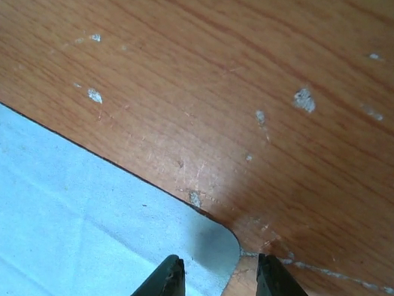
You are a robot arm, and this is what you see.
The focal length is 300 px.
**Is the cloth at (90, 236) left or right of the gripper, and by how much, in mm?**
Left: 54 millimeters

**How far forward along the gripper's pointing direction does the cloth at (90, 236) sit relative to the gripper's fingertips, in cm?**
Approx. 2.3 centimeters

